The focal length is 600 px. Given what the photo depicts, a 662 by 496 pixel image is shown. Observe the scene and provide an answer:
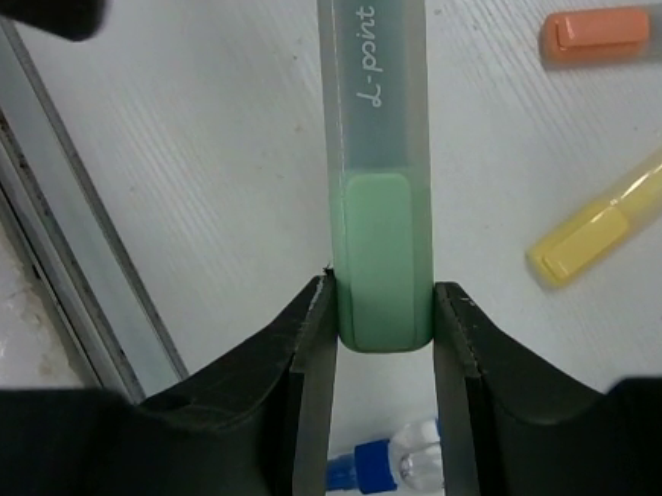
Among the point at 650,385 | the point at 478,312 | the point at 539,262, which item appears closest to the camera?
the point at 650,385

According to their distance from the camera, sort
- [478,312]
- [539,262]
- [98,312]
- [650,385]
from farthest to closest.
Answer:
[98,312] > [539,262] > [478,312] > [650,385]

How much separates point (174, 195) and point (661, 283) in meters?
0.24

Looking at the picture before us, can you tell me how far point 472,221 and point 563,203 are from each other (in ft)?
0.14

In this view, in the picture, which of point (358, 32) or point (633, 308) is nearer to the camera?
point (358, 32)

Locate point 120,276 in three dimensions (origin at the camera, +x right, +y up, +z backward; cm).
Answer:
(-10.6, -1.4, -31.7)

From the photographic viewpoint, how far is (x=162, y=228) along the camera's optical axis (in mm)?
309

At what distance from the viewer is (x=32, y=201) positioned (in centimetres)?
32.6

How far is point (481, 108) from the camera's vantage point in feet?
0.92

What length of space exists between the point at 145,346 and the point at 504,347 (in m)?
0.26

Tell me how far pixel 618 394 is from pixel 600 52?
270 millimetres

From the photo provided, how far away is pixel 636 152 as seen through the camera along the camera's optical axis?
26.9cm

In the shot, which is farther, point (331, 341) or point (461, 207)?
point (461, 207)

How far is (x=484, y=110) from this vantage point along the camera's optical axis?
28.0 cm

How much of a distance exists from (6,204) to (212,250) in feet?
0.38

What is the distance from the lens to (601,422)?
1.46 inches

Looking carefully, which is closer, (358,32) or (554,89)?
(358,32)

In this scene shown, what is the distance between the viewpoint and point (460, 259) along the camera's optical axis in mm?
285

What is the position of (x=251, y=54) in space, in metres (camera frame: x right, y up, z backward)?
(-0.039, 0.097, -0.297)

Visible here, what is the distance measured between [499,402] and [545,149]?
230 millimetres

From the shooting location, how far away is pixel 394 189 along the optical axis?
129 mm

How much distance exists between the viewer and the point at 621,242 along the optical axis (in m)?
0.27

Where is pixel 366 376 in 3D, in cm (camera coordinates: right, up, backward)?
(1.8, -6.2, -29.6)
